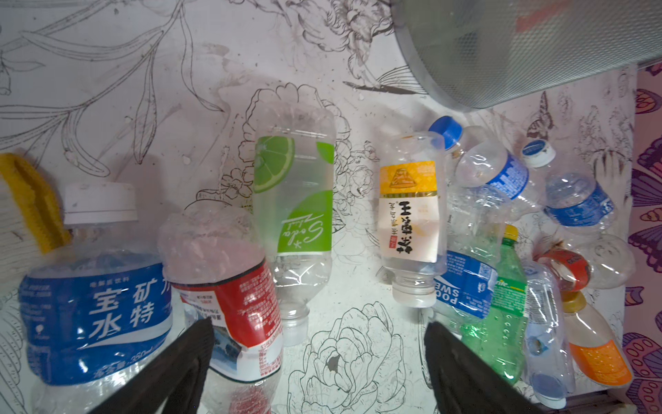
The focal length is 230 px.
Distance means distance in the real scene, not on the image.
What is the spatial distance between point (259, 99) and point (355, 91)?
10.1 cm

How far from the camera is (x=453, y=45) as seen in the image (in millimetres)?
222

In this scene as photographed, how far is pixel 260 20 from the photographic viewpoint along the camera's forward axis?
0.671ft

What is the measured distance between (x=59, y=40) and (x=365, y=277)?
0.970 feet

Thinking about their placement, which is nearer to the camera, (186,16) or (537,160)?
(186,16)

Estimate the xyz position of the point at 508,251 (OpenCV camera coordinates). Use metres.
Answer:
(0.223, 0.054, 0.274)

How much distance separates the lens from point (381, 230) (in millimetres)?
232

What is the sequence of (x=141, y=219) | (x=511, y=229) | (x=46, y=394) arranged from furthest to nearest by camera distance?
(x=511, y=229)
(x=141, y=219)
(x=46, y=394)

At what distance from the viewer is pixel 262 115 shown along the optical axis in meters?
0.204

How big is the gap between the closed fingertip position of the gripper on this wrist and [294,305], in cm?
7.7

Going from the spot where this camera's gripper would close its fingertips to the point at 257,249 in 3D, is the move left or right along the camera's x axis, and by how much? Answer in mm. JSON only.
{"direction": "left", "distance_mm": 35}

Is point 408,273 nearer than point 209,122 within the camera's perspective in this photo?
No

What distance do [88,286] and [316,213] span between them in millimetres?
122

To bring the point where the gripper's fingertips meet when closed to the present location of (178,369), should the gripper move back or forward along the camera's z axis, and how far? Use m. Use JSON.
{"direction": "back", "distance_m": 0.026}

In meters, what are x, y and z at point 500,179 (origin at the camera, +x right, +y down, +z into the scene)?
(0.194, -0.024, 0.248)

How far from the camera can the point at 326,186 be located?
0.541 ft

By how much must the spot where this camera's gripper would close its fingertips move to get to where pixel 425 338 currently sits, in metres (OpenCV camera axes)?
(0.045, 0.004, 0.004)

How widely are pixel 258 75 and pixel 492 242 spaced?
0.267m

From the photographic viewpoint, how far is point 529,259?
0.361 m

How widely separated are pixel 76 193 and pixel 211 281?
8.6 cm

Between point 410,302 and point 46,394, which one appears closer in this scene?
point 46,394

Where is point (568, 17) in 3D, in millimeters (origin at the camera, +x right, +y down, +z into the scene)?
(172, -120, 160)

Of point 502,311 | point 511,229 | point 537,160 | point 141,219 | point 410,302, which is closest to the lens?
point 141,219

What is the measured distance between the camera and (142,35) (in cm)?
17.1

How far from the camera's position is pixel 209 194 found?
187mm

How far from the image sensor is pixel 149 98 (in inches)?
6.80

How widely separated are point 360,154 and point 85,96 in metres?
0.220
